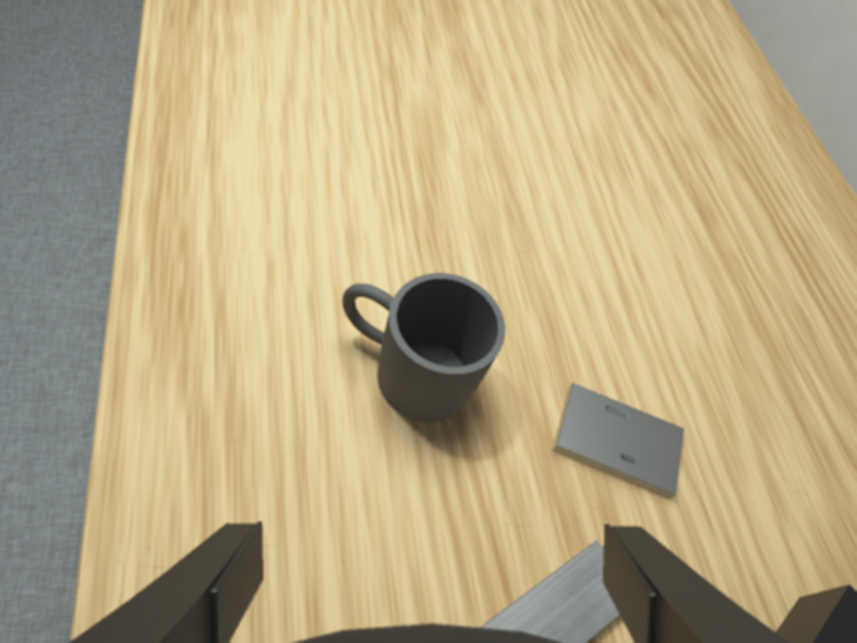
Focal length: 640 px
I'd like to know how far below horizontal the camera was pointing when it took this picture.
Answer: 56 deg
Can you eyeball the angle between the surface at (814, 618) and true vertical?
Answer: 0 deg
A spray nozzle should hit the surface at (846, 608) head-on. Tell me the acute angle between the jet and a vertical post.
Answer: 0 deg
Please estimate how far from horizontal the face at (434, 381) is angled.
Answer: 90 deg
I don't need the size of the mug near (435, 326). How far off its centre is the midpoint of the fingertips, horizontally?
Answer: 201 millimetres
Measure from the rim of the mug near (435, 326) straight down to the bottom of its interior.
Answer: 80 millimetres
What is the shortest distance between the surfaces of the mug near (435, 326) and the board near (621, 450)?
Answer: 70 millimetres
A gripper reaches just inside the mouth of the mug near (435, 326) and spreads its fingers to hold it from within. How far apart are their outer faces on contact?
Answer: 69 millimetres
